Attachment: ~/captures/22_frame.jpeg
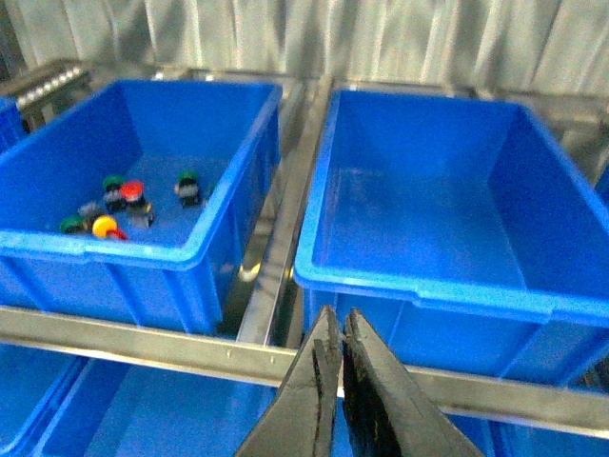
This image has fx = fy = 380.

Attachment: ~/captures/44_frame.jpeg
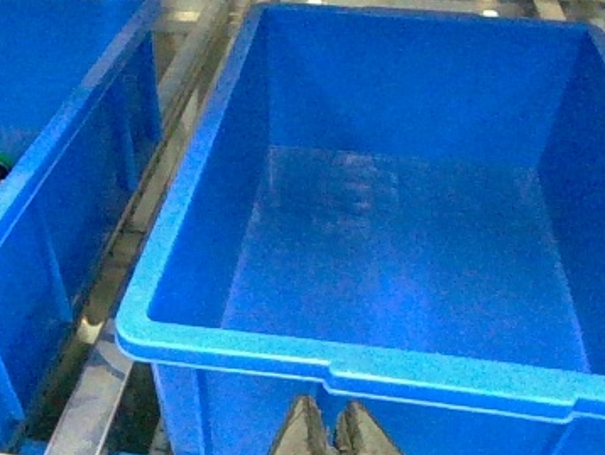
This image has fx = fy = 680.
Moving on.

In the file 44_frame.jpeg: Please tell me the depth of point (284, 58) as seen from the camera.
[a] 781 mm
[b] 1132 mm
a
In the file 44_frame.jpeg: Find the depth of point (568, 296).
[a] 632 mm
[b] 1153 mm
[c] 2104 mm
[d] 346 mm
a
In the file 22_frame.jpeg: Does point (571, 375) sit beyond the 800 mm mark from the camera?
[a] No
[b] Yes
a
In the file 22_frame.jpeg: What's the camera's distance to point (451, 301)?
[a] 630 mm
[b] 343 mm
b
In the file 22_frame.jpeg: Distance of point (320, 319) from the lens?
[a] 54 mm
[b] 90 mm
b
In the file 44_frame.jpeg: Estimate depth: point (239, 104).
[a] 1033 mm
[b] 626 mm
b
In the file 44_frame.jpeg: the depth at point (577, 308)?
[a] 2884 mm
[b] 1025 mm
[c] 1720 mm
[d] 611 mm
d
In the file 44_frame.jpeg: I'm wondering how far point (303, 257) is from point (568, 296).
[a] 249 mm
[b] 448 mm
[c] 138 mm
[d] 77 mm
a
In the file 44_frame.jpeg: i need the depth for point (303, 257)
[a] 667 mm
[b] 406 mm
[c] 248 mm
a
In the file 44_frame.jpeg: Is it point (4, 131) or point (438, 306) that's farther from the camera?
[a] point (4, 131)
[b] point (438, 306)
a
